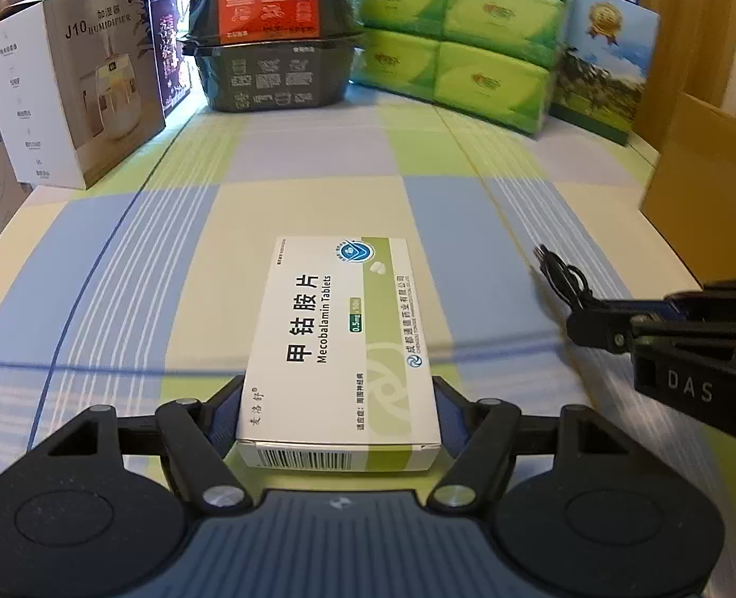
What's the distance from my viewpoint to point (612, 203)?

32.2 cm

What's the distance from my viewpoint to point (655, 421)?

17.0 cm

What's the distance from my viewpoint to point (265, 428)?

12.4 cm

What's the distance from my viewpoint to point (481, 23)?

34.3 cm

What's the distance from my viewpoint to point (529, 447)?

9.3 cm

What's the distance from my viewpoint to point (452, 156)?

34.6 cm

